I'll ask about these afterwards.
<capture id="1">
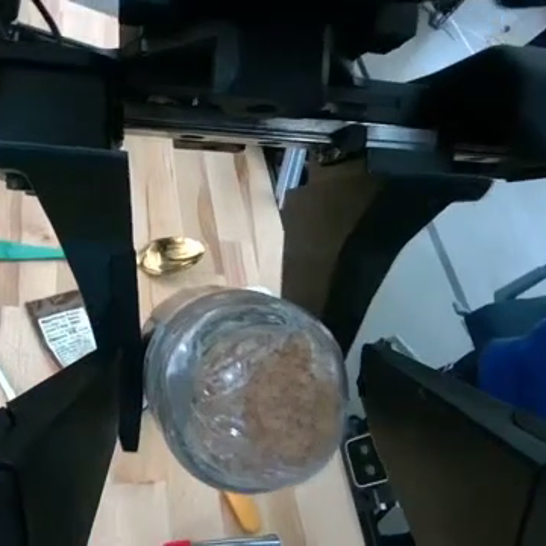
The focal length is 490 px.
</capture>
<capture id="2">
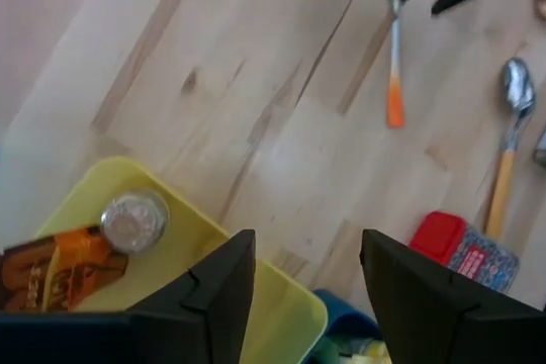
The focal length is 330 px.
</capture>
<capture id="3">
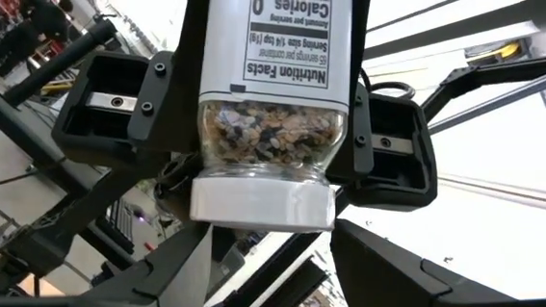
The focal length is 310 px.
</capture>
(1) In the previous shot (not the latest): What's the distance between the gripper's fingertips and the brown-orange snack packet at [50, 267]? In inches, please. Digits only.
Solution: 5.6
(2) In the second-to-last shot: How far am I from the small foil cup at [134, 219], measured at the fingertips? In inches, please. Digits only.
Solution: 5.3
